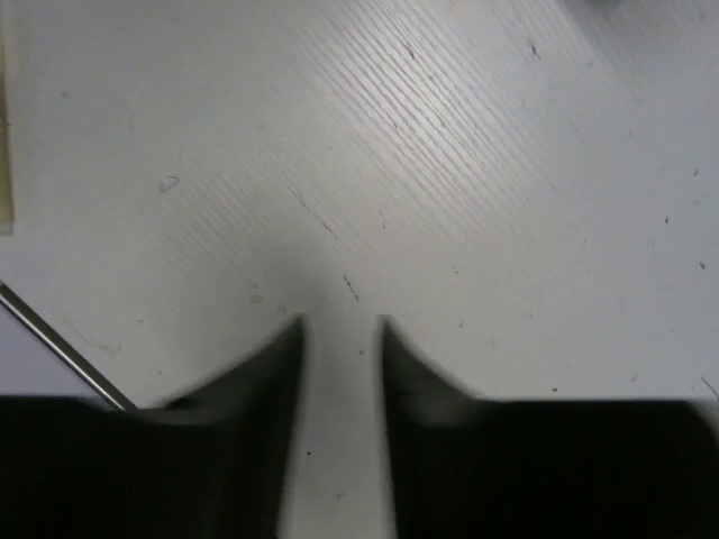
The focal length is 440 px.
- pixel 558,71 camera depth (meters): 0.221
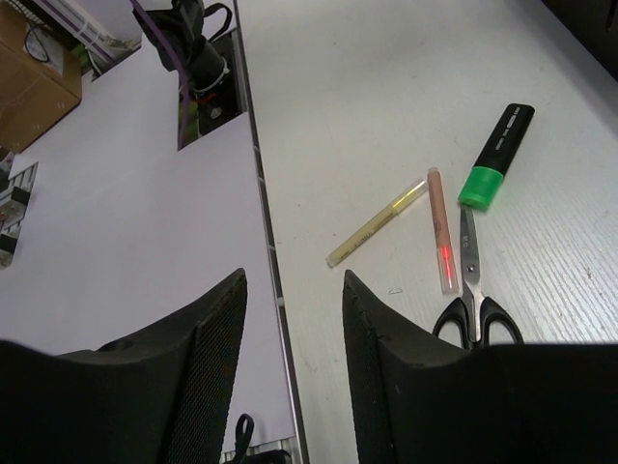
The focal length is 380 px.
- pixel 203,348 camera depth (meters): 0.088
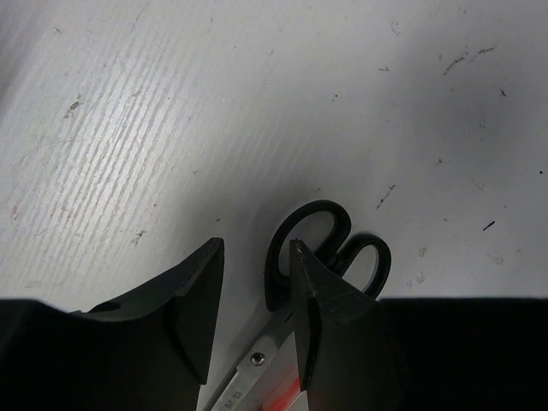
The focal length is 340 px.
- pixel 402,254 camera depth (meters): 0.185
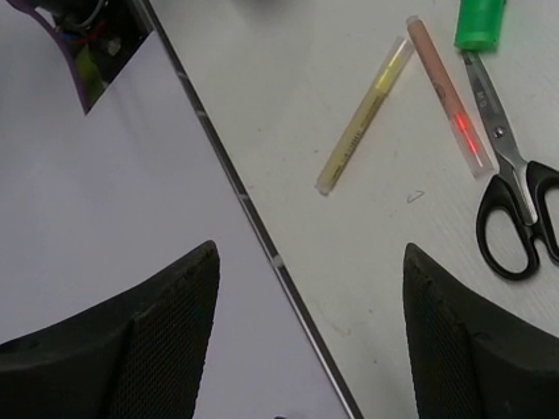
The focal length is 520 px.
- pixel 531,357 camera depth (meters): 0.069
